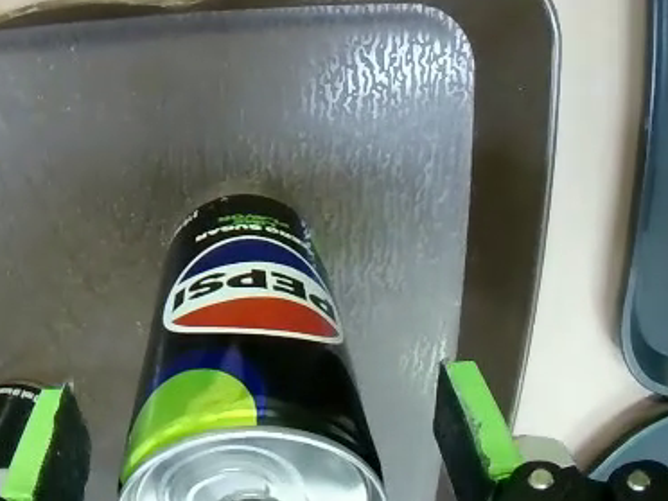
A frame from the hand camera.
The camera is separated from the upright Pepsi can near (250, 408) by 112 mm.
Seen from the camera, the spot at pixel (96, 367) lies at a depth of 233 mm.
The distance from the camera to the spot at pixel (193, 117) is 199 mm.
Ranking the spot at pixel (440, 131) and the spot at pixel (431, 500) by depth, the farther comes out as the spot at pixel (431, 500).
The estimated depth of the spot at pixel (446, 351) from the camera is 249 mm.
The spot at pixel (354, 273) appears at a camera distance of 229 mm.
